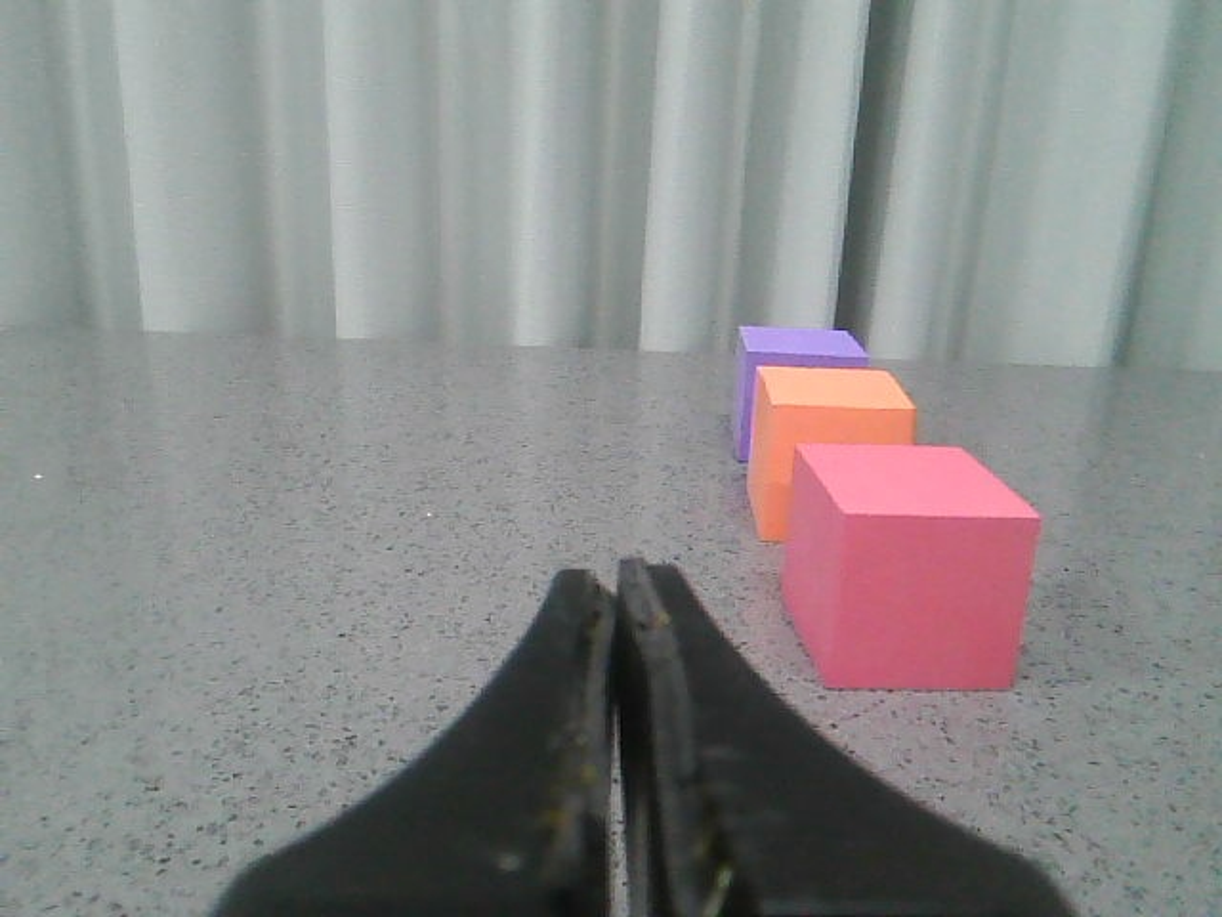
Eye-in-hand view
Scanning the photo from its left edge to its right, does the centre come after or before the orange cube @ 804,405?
before

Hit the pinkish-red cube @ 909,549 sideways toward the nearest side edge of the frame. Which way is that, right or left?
right

